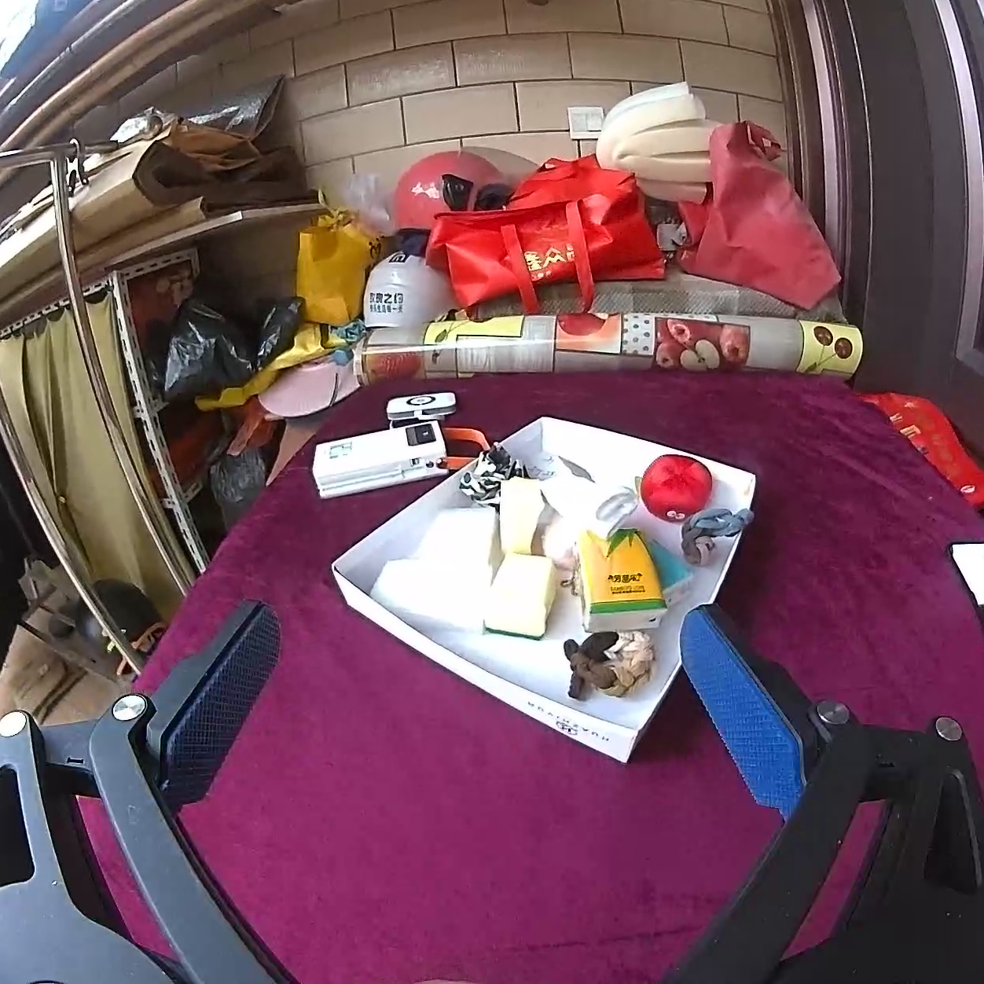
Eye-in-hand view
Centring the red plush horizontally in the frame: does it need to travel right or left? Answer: Left
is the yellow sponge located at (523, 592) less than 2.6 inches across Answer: Yes
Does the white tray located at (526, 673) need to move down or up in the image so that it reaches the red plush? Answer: Up
